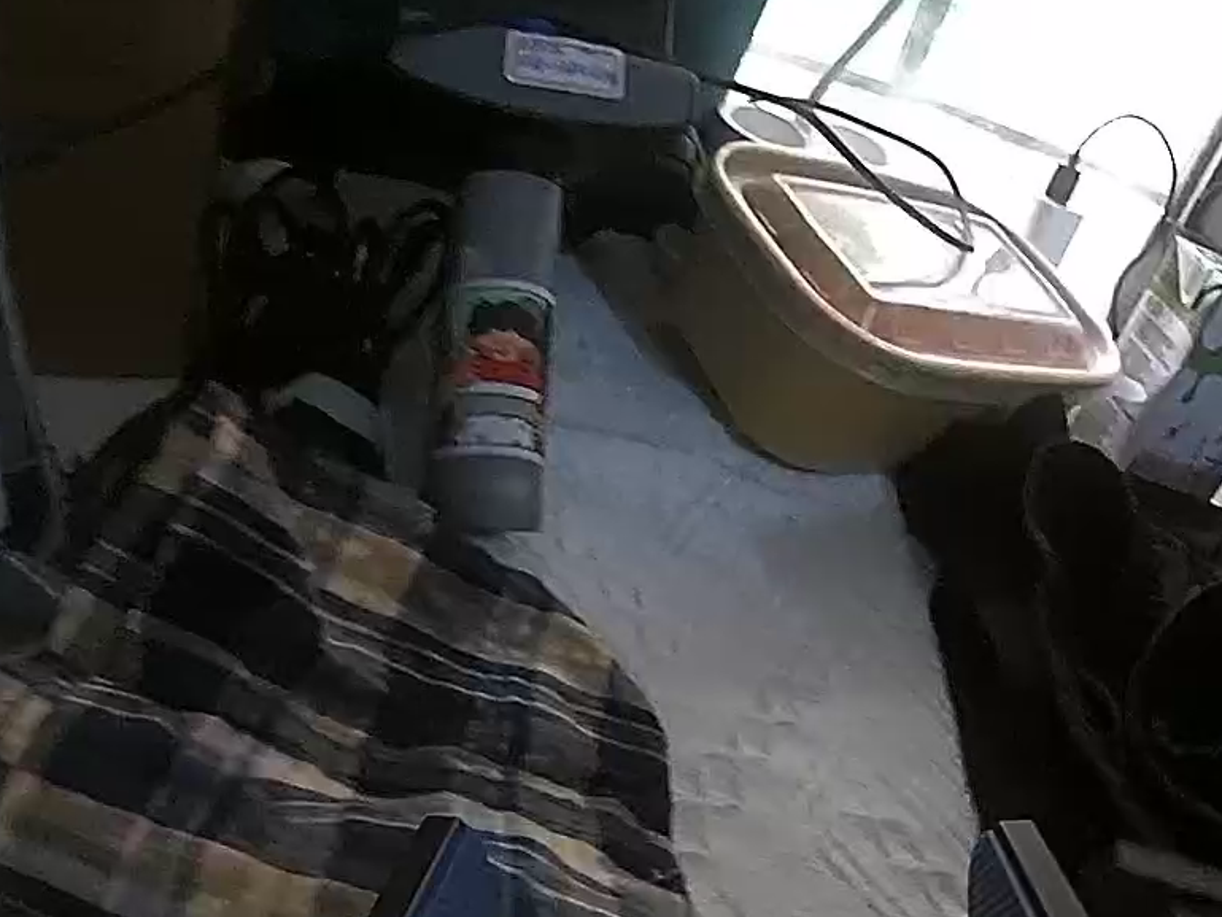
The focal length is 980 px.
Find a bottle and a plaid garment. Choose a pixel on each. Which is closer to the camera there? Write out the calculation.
Bottle: at (487, 441), depth ≈ 21.8 cm
Plaid garment: at (64, 814), depth ≈ 11.1 cm
Comparison: 11.1 < 21.8
Answer: plaid garment
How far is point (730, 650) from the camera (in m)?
0.248
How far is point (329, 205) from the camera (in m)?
0.238
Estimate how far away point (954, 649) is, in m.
0.274
